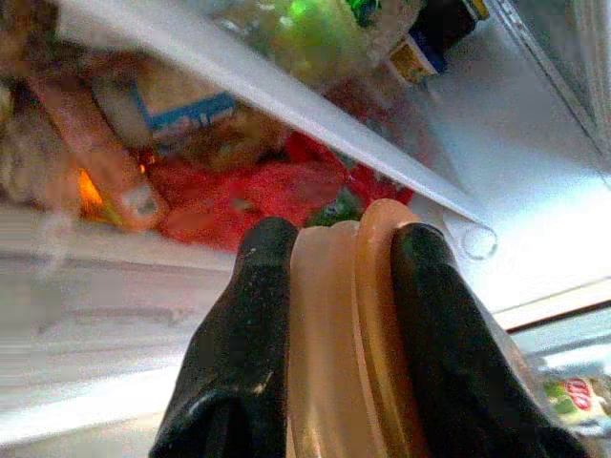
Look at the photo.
Euclidean the spot at pixel (74, 218)–the spot at pixel (51, 149) (meters): 0.055
the spot at pixel (240, 337) depth (from camera) (meters): 0.060
sensor-to-spot at pixel (510, 279) distance (meters): 0.505
